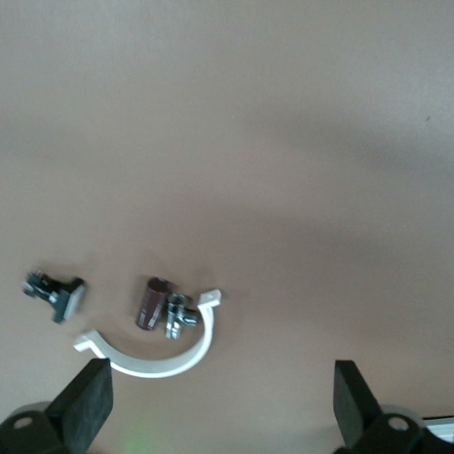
Looking at the image, is the white curved clip at pixel 132,365 situated on the gripper's left or right? Answer: left
Would the gripper still be short of the white curved clip at pixel 132,365 after advancing 530 millimeters in the direction it points? Answer: No
